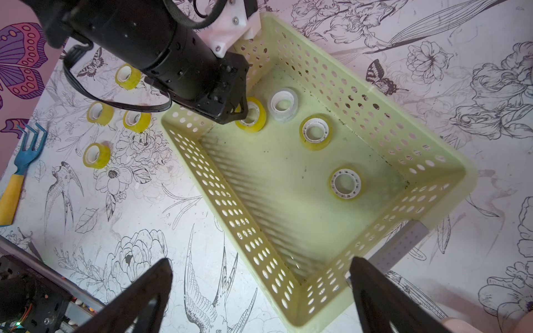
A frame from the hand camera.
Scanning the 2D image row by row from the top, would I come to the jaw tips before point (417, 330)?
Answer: Yes.
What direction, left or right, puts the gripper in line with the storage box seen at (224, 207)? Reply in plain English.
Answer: The storage box seen at (224, 207) is positioned to the gripper's left.
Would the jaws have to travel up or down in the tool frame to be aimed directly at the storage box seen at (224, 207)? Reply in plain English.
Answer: For pointing at the storage box seen at (224, 207), the required vertical shift in the gripper's frame is down.
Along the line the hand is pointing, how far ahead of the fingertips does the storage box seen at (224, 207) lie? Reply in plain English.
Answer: The axial distance from the jaws to the storage box seen at (224, 207) is 4.9 inches.
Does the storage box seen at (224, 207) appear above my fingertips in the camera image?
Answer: Yes.
